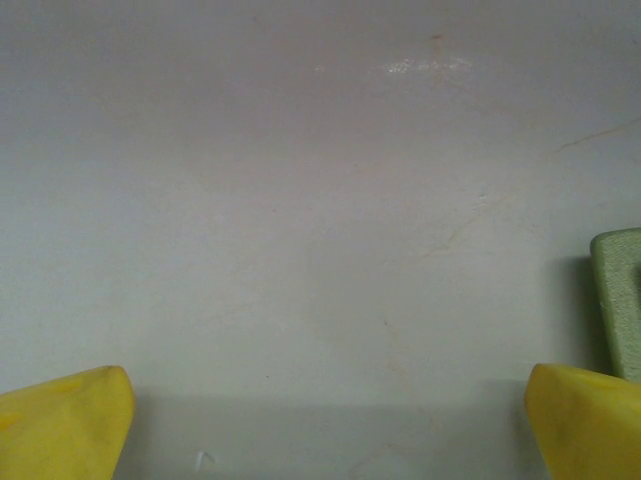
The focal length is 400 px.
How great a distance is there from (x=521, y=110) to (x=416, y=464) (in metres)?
0.098

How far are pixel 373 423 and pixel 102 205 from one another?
9.5 cm

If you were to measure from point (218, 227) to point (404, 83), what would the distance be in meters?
0.064

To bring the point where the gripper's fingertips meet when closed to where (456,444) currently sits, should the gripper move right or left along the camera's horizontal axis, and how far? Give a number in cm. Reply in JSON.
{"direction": "right", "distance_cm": 3.4}

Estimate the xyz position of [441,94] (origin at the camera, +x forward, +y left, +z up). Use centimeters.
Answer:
(10.7, -3.3, 3.9)

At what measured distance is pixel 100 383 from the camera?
83 millimetres

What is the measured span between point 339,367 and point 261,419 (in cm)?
2.5

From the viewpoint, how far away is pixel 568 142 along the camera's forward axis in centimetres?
10.4

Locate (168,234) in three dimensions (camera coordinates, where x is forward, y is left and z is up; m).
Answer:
(0.108, 0.042, 0.001)

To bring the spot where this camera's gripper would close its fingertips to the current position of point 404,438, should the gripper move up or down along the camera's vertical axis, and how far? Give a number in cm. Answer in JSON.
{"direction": "down", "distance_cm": 1.7}

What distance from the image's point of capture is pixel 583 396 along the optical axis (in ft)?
0.243

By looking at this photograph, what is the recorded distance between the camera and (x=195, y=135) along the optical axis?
109mm

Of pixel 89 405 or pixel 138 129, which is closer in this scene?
pixel 89 405

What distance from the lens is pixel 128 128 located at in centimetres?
11.0

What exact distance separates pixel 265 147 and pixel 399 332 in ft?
0.202

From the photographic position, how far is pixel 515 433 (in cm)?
10.1

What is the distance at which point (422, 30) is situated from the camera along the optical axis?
0.108 meters

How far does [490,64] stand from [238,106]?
0.070m

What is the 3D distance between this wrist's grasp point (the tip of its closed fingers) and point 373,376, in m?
0.016

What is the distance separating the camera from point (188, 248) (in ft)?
0.354

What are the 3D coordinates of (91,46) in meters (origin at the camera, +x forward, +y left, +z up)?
(0.112, 0.066, 0.056)

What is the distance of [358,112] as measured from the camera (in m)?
0.107

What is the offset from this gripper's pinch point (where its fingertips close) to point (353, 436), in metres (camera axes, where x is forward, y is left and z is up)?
(0.010, -0.007, -0.017)

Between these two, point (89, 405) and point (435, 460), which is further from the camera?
point (435, 460)
